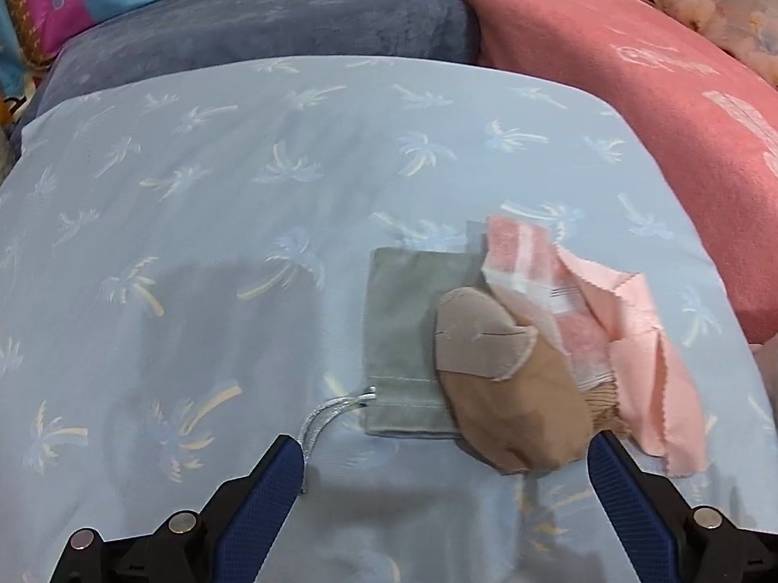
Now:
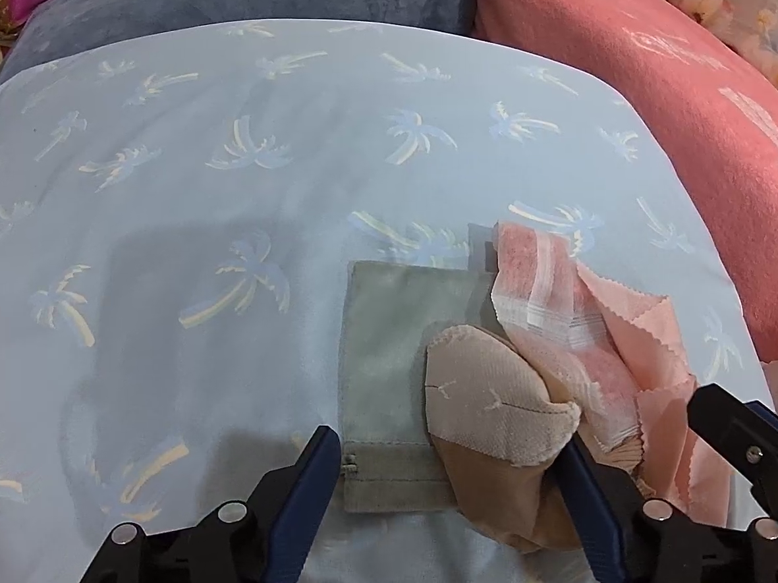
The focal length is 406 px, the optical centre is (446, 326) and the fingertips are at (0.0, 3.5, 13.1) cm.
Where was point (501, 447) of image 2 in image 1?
[485, 368]
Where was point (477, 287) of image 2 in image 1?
[471, 264]
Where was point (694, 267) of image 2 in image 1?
[673, 251]
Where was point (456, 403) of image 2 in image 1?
[454, 341]
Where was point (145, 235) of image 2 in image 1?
[204, 234]
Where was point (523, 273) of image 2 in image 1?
[508, 251]
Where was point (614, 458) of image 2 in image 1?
[589, 397]
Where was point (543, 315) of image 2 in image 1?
[526, 285]
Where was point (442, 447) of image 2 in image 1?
[442, 378]
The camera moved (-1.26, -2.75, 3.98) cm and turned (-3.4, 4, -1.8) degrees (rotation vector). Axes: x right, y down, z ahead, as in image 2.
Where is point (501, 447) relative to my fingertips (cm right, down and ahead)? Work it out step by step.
Match in image 1: (485, 368)
Lens distortion: small
Corrected for the turn = (485, 368) rotated by (3.4, -4, 1.8) degrees = (455, 344)
Shift in y = 344 − 447 = -103 px
Pixels from centre = 344 − 326 = 18 px
Depth = (focal length × move down − pixels from centre × move ahead) / shift = (406 × (-2.75) − 18 × 3.98) / (-103) = (-1116.5 − 71.64) / (-103) = -1188.14 / (-103) = 11.5 cm
Right of the camera = (x − centre x) × depth / focal length = (501 − 446) × 11.5 / 406 = 1.6 cm
Down from the camera = (y − centre y) × depth / focal length = (447 − 326) × 11.5 / 406 = 3.4 cm
From the fingertips = (right, down, depth) − fingertips = (1.6, 3.4, 11.5) − (0.0, 3.5, 13.1) = (1.6, -0.1, -1.6) cm
Would the fingertips close on that exact spot? yes
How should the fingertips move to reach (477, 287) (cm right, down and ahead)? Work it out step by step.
Match in image 1: (471, 264)
Lens distortion: small
Corrected for the turn = (471, 264) rotated by (3.4, -4, 1.8) degrees = (445, 240)
Shift in y = 240 − 287 = -47 px
Pixels from centre = 240 − 326 = -86 px
Depth = (focal length × move down − pixels from centre × move ahead) / shift = (406 × (-2.75) − (-86) × 3.98) / (-47) = (-1116.5 − (-342.28)) / (-47) = -774.22 / (-47) = 16.5 cm
Right of the camera = (x − centre x) × depth / focal length = (477 − 446) × 16.5 / 406 = 1.3 cm
Down from the camera = (y − centre y) × depth / focal length = (287 − 326) × 16.5 / 406 = -1.6 cm
From the fingertips = (right, down, depth) − fingertips = (1.3, -1.6, 16.5) − (0.0, 3.5, 13.1) = (1.3, -5.1, 3.4) cm
Would the fingertips close on that exact spot? no
